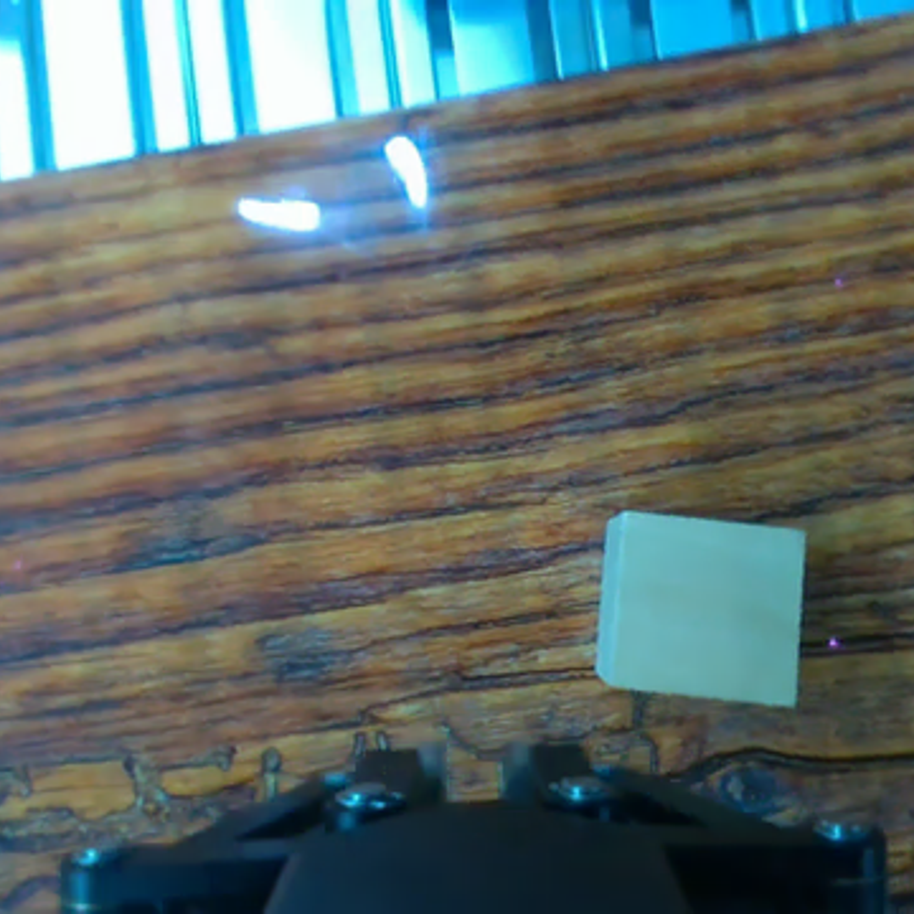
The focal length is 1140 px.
what's the camera-frame offset from the wooden board at <851, 283> to the block at <699, 575> (left/right, up/down, forward/back)?
A: 0.07 m to the left, 0.11 m down, 0.07 m back B: 0.07 m to the right, 0.11 m down, 0.07 m back C: 0.07 m to the right, 0.11 m up, 0.07 m back D: 0.07 m to the left, 0.11 m up, 0.07 m back
A
Considering only width, is the block at <699, 575> narrow enough to pass between fingers opened to 0.04 m?
A: No B: Yes
A
